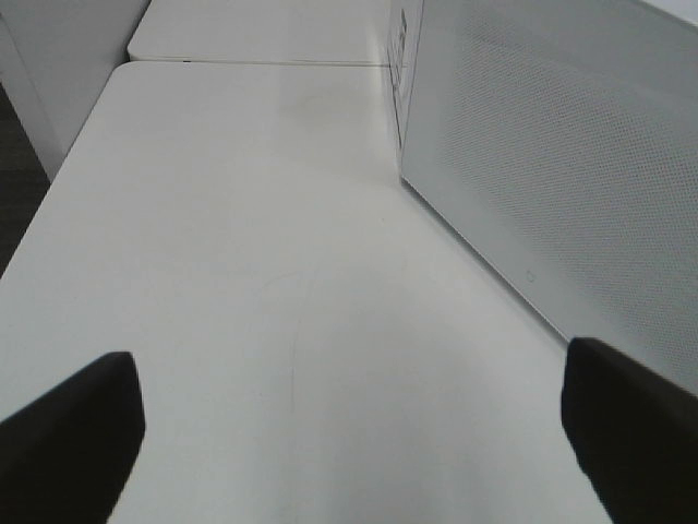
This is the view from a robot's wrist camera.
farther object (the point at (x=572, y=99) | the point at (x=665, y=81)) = The point at (x=572, y=99).
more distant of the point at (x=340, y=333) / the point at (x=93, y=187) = The point at (x=93, y=187).
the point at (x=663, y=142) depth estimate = 28.1 cm.
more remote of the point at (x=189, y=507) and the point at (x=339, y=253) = The point at (x=339, y=253).
